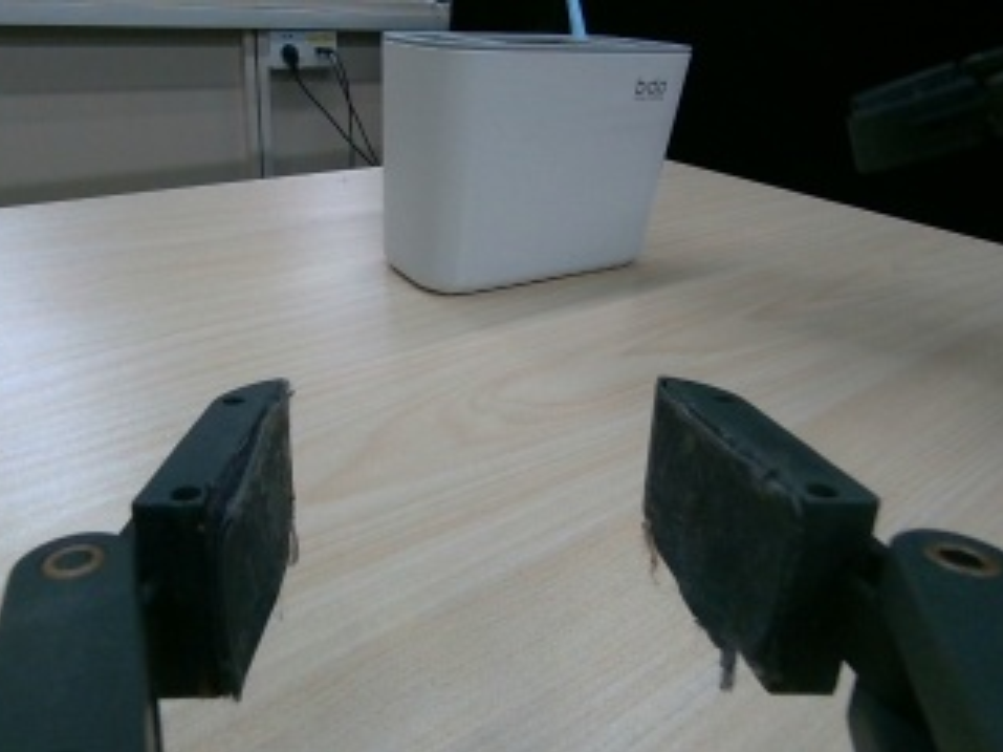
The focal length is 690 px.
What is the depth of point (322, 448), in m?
0.222
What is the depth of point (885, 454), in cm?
23.8
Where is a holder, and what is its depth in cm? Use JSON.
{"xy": [523, 162], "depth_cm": 31.1}
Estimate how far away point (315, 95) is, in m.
1.647
